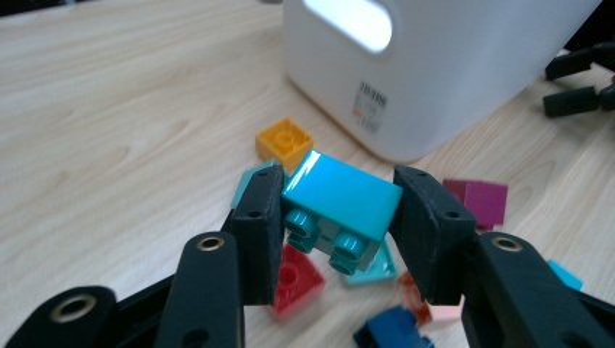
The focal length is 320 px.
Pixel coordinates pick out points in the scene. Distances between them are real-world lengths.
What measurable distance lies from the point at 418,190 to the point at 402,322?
10.6cm

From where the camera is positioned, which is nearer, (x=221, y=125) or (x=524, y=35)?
(x=524, y=35)

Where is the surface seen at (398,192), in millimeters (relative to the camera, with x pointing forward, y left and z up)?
(92, -26, -5)

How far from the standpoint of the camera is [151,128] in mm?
254

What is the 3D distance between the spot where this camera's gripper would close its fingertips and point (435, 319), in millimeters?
96

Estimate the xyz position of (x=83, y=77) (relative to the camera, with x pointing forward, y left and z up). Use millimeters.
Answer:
(281, 202, 87)

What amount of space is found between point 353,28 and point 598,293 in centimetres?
24.1

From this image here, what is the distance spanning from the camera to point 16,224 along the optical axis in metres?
0.193

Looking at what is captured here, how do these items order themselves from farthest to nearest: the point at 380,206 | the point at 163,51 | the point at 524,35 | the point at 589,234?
the point at 163,51
the point at 589,234
the point at 524,35
the point at 380,206

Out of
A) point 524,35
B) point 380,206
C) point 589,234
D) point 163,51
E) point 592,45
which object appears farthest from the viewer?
point 592,45

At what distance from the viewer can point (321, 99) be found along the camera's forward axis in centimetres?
26.7

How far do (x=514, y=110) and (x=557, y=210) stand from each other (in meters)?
0.122

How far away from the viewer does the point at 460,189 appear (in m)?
0.219

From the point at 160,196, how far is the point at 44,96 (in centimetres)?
15.1

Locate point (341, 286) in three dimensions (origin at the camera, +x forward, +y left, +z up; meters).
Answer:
(0.193, -0.021, -0.069)

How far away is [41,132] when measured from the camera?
0.239 m

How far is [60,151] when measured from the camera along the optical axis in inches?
9.06

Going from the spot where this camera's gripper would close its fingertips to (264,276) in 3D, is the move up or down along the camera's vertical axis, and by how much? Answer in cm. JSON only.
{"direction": "down", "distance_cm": 1.7}

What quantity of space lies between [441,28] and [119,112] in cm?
24.7

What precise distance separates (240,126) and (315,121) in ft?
0.216

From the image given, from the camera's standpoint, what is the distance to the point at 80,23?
332 millimetres

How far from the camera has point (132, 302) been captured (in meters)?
0.061

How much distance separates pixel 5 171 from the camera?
0.215 meters

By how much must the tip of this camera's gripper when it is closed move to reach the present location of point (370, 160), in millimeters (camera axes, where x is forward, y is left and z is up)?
(145, -42, 19)

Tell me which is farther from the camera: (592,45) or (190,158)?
(592,45)

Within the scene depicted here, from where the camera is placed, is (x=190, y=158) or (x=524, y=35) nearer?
(x=524, y=35)

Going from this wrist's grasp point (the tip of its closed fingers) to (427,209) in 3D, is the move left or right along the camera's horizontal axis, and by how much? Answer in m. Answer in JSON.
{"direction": "right", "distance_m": 0.019}
